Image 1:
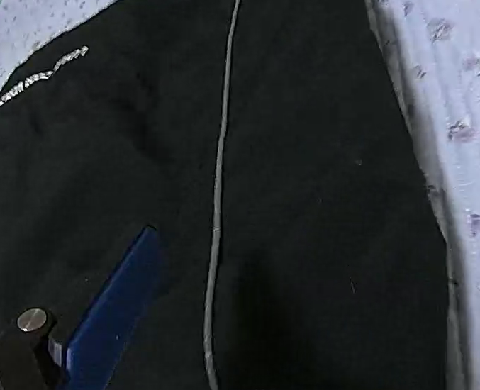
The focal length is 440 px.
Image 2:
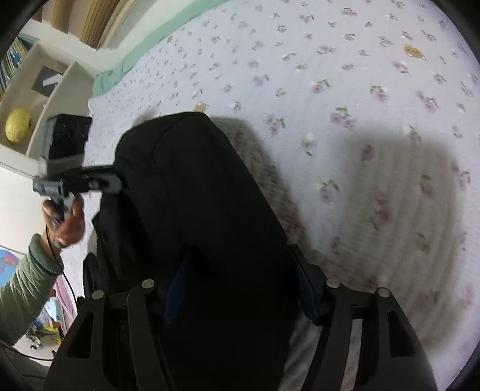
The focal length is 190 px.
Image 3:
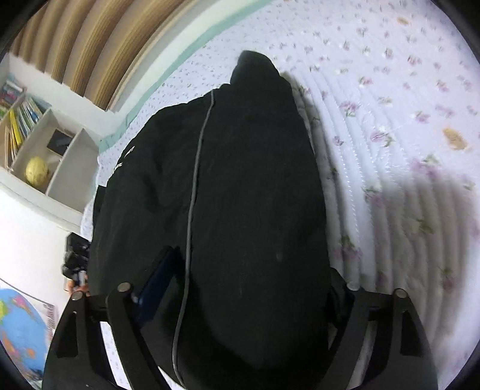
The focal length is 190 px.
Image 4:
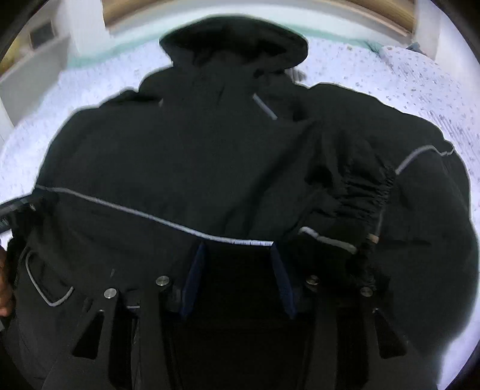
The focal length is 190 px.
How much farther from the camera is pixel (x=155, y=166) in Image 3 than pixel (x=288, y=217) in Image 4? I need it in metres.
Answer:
0.035 m.
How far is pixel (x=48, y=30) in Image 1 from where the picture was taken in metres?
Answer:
0.619 m.
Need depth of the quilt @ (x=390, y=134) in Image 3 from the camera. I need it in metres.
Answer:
0.090 m.
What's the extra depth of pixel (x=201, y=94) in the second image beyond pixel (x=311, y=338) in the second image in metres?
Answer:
0.102 m.
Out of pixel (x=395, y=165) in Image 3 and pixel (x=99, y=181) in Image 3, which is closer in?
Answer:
Pixel (x=395, y=165) in Image 3.
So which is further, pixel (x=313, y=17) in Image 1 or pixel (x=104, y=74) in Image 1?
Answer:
Pixel (x=104, y=74) in Image 1.
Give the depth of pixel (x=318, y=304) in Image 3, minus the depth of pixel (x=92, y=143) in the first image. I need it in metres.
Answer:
-0.176 m.
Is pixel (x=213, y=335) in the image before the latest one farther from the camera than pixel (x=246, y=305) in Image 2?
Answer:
No.
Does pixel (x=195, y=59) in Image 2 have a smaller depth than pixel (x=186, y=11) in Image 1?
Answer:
Yes.
